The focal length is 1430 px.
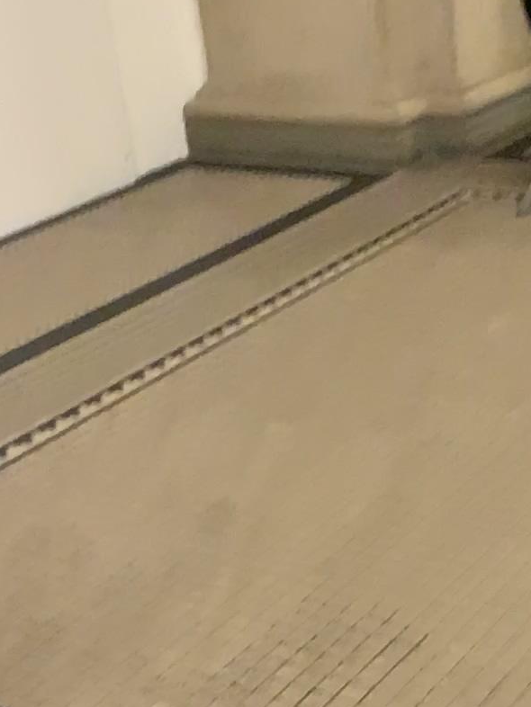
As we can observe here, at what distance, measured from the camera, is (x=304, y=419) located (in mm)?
3340

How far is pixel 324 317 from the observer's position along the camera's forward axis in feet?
13.0

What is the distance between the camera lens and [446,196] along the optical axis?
4.94m

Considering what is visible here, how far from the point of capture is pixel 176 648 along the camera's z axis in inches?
98.0

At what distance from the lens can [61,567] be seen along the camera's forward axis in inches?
111

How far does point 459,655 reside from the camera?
2.35 m

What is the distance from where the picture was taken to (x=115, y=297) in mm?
4354

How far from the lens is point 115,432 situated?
342cm

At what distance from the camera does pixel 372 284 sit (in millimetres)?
4179
